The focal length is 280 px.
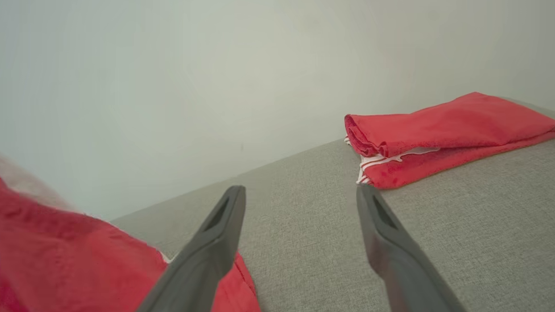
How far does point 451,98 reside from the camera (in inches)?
23.02

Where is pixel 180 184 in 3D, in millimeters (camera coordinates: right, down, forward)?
(-233, 71, 698)

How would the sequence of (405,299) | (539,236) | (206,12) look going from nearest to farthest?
(405,299) < (539,236) < (206,12)

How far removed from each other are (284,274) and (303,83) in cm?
44.6

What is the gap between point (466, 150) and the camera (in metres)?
0.28

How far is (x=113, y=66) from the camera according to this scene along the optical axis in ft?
2.00

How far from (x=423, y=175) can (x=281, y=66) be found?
401 millimetres

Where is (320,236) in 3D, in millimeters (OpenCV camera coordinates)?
(41, 77, 259)

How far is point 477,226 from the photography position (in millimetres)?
202

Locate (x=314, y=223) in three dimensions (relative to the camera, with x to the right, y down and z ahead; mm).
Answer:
(38, 69, 279)

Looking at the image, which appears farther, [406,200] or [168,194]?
[168,194]

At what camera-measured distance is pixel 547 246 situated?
0.17m

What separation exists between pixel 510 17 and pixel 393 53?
244 millimetres

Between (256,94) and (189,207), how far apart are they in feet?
0.94

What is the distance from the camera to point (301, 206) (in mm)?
313

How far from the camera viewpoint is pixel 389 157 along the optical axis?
0.28m

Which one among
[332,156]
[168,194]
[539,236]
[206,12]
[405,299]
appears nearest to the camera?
[405,299]

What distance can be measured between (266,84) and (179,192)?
337 mm

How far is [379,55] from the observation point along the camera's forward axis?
0.57 meters

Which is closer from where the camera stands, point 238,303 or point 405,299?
point 405,299

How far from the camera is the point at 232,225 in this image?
0.308 feet

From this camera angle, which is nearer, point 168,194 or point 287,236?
point 287,236

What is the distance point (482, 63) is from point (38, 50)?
90.7 cm
